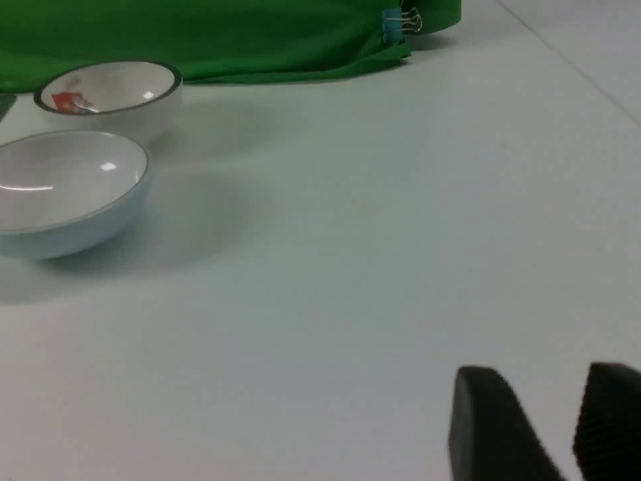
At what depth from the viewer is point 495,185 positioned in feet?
1.421

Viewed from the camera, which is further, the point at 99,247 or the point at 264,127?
the point at 264,127

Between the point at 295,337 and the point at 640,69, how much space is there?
1.541 ft

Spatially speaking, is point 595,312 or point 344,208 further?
point 344,208

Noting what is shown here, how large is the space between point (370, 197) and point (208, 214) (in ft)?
0.374

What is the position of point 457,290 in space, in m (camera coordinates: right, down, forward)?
(0.078, 0.028, 0.345)

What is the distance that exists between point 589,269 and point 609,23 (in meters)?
0.473

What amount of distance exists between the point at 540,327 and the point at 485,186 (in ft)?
0.467

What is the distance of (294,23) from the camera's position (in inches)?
23.75

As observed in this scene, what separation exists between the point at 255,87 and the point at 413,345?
1.211 ft

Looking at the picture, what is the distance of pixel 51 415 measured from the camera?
0.287 m

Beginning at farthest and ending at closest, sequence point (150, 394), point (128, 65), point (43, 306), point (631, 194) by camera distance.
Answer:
point (128, 65) → point (631, 194) → point (43, 306) → point (150, 394)

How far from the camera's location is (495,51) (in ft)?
2.121

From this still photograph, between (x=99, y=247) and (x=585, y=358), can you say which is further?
(x=99, y=247)

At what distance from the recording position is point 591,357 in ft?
0.981

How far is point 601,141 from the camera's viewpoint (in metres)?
0.475

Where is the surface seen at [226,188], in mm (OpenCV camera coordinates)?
(-69, -39, 447)

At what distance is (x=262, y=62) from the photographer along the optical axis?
2.017 feet

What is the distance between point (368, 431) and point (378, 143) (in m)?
0.276

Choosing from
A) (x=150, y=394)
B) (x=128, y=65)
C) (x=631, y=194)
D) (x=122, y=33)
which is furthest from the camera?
(x=122, y=33)

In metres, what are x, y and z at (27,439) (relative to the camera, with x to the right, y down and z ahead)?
(-0.134, 0.091, 0.276)

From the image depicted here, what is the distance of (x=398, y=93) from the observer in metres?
0.570

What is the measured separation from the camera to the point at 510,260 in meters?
0.364
